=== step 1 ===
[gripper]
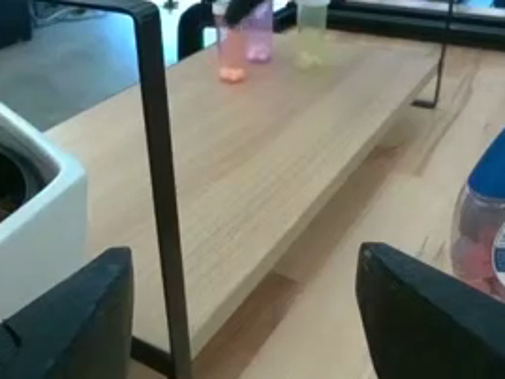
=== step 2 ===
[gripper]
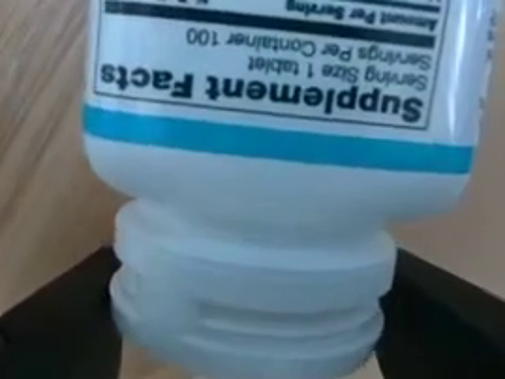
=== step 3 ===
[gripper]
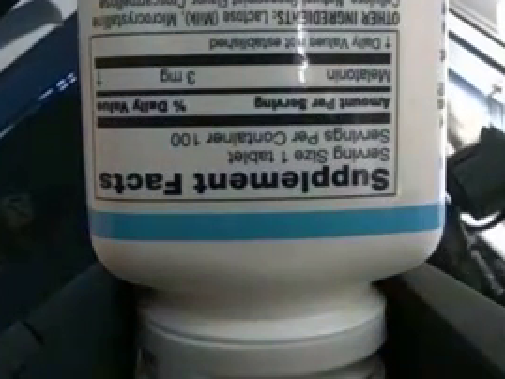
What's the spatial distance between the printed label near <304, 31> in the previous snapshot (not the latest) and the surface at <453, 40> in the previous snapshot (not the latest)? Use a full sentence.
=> The segment joining the printed label near <304, 31> in the previous snapshot (not the latest) and the surface at <453, 40> in the previous snapshot (not the latest) has a length of 1.7 centimeters.
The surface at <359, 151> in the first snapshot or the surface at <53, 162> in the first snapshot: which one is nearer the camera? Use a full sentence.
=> Of the surface at <359, 151> in the first snapshot and the surface at <53, 162> in the first snapshot, the lower depth value goes to the surface at <53, 162> in the first snapshot.
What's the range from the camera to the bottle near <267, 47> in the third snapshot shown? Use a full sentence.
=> The z-distance from the camera to the bottle near <267, 47> in the third snapshot shown is 7.3 centimeters.
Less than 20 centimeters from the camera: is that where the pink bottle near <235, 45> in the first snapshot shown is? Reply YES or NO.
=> NO.
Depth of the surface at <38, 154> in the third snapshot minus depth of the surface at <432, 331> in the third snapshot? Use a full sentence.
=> Along the optical axis, the surface at <38, 154> in the third snapshot lies beyond the surface at <432, 331> in the third snapshot by 254.0 centimeters.
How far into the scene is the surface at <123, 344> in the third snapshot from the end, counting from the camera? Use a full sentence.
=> The depth of the surface at <123, 344> in the third snapshot from the end is 9.4 centimeters.
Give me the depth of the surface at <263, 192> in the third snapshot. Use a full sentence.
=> Looking through the camera, the surface at <263, 192> in the third snapshot is about 7.5 centimeters away.
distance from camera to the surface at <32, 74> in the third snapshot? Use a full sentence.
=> The z-distance from the camera to the surface at <32, 74> in the third snapshot is 269.3 centimeters.
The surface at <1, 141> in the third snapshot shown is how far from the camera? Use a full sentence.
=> Along the camera's viewing axis, the surface at <1, 141> in the third snapshot shown is 264.7 centimeters out.
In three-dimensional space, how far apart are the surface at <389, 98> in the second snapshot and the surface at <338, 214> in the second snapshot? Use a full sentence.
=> The vector from the surface at <389, 98> in the second snapshot to the surface at <338, 214> in the second snapshot has a length of 1.4 centimeters.
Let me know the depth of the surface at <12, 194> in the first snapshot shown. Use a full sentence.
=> The depth of the surface at <12, 194> in the first snapshot shown is 18.7 centimeters.
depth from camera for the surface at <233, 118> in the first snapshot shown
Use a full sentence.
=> The surface at <233, 118> in the first snapshot shown has a depth from the camera of 43.1 centimeters.
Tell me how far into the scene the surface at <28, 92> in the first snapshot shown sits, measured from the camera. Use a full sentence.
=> Along the camera's viewing axis, the surface at <28, 92> in the first snapshot shown is 300.8 centimeters out.
